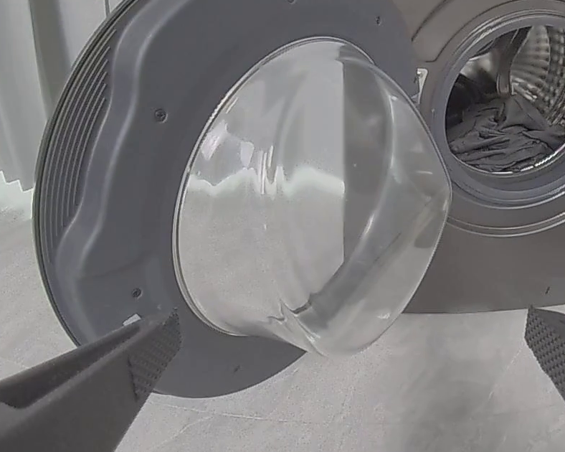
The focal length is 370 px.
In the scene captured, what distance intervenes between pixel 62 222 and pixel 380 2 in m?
0.33

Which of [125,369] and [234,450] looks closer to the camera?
[125,369]

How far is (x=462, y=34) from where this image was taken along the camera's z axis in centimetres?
42.0

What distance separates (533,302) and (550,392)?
20.1cm

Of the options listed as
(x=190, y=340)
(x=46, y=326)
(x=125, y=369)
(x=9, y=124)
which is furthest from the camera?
(x=9, y=124)

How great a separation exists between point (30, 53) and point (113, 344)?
3.884 feet

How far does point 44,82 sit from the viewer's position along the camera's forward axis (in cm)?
97.9

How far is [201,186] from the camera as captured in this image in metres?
0.25

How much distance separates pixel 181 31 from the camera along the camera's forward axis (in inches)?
7.74

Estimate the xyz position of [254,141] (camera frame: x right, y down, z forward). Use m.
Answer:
(-0.020, -0.057, 0.252)

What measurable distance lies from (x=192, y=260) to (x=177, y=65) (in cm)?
13.4

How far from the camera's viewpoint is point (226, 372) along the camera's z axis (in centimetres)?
36.3

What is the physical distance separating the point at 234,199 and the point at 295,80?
0.10 m

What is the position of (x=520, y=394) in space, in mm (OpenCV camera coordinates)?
(417, 335, 596)

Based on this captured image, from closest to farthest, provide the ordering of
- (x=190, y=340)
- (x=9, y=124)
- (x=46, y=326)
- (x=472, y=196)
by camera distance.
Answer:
(x=190, y=340) < (x=472, y=196) < (x=46, y=326) < (x=9, y=124)

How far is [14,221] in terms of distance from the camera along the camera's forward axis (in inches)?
45.96

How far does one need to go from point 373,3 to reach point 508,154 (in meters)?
0.45

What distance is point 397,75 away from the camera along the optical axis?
1.256 ft

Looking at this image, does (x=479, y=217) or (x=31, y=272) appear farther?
(x=31, y=272)

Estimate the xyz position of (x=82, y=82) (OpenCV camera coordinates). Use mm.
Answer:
(-119, -76, 195)

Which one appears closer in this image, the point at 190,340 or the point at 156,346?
the point at 156,346

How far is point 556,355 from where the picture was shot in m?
0.08

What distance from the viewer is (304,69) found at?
0.879 feet
